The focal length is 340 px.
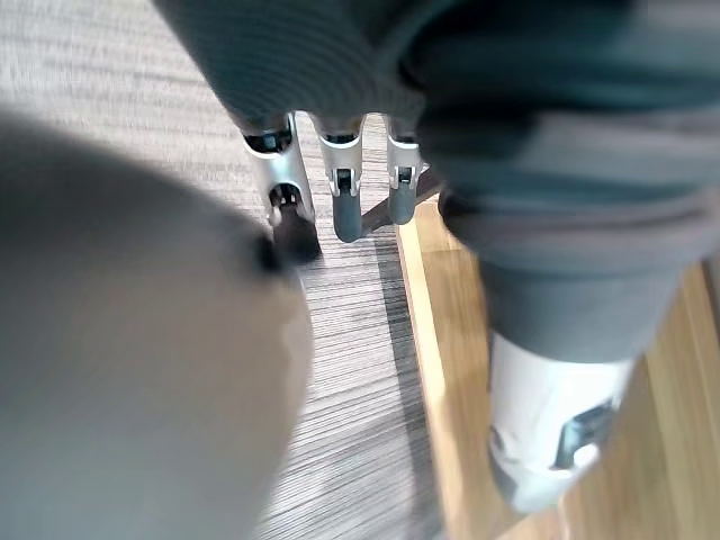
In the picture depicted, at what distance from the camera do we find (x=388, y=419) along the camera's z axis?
531mm

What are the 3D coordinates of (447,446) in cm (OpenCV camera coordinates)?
(10.7, 22.5, 46.1)

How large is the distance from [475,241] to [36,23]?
58.7 centimetres

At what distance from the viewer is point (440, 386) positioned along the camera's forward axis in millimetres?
467

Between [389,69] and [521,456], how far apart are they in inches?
3.02

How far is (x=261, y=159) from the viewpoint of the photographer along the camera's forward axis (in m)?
0.13

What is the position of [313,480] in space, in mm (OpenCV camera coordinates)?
(-76, 273, 463)

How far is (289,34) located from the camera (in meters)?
0.06

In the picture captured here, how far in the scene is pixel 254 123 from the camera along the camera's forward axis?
3.99 inches

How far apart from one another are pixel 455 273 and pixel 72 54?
0.55 m

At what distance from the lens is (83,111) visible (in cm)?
39.1

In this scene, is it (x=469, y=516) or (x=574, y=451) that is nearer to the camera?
(x=574, y=451)

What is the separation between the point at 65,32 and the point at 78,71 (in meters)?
0.05

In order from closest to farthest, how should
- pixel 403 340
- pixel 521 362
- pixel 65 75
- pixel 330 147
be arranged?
pixel 521 362 → pixel 330 147 → pixel 65 75 → pixel 403 340

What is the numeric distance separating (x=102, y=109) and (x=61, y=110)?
0.04 m

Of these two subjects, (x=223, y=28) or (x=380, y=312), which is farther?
(x=380, y=312)

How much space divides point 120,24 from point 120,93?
0.315 feet

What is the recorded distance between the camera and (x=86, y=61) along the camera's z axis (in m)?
0.40

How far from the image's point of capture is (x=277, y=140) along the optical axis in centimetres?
12.2

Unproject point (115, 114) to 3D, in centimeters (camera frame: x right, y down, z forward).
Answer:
(-30.4, -20.0, 40.6)

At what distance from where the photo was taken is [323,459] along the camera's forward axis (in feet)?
1.55

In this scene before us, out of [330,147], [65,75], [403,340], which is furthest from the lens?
[403,340]

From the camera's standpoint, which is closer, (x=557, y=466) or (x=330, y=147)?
(x=557, y=466)
